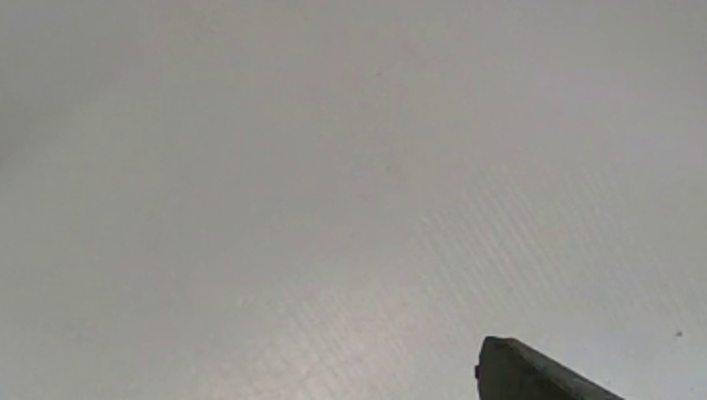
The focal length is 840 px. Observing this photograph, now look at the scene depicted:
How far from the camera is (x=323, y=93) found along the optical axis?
27.7cm

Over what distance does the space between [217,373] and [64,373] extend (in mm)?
47

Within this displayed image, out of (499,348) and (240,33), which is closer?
(499,348)

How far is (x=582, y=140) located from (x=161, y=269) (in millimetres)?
202

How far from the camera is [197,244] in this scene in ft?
0.789

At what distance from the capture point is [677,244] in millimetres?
401

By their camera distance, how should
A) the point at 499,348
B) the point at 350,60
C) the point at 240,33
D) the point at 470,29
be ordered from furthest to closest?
1. the point at 470,29
2. the point at 350,60
3. the point at 240,33
4. the point at 499,348

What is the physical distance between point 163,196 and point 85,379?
0.056 metres

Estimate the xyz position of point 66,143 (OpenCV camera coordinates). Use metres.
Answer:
(-0.077, -0.015, 0.218)

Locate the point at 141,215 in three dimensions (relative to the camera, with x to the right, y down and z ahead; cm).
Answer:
(-6.0, 0.4, 23.0)

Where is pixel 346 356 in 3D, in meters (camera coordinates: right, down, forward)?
(-0.003, 0.051, 0.271)

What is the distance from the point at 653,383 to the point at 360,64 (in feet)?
0.664

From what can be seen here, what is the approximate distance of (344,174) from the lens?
27.9 centimetres

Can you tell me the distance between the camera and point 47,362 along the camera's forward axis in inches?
8.18

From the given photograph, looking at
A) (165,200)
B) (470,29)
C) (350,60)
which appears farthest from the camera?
(470,29)

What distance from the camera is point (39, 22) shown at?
0.217 meters

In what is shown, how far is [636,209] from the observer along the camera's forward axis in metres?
0.383

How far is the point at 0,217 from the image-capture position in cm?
20.4

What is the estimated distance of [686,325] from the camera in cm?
40.0

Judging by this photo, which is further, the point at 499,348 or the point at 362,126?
the point at 362,126

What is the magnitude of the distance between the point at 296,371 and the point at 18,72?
0.396 feet

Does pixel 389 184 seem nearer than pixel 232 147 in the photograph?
No

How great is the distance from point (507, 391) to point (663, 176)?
28.7cm
